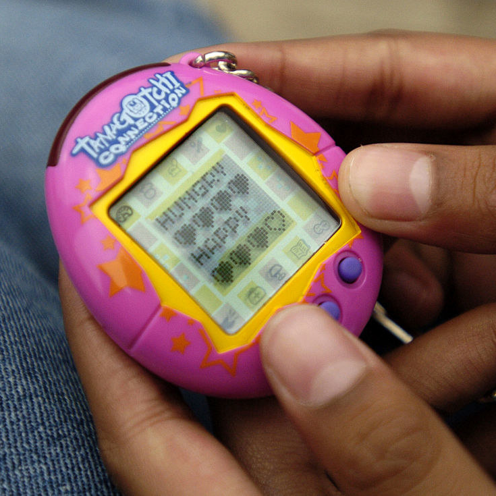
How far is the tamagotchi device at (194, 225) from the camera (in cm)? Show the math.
Edge pixels: (75, 104), (270, 392)
Real span ~ 5.9 cm
Span in pixels = sqrt((270 - 75)**2 + (392 - 104)**2) = 348 px
Focal length ~ 1090 px
Distance = focal length * real span / span in pixels = 1090 * 5.9 / 348 = 18.5 cm
